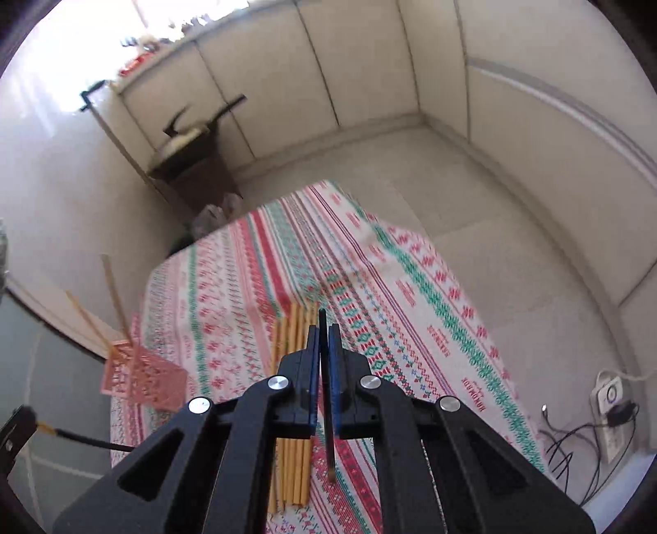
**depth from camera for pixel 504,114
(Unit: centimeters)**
Around 46.9 centimeters.

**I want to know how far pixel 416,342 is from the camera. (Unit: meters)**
Around 0.249 meters.

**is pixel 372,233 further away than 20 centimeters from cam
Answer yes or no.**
Yes.

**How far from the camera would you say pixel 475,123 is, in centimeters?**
Around 63.0 centimeters.

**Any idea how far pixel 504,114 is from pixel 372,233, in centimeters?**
Around 59.6 centimeters.

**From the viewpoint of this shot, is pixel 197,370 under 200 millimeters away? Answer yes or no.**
No.

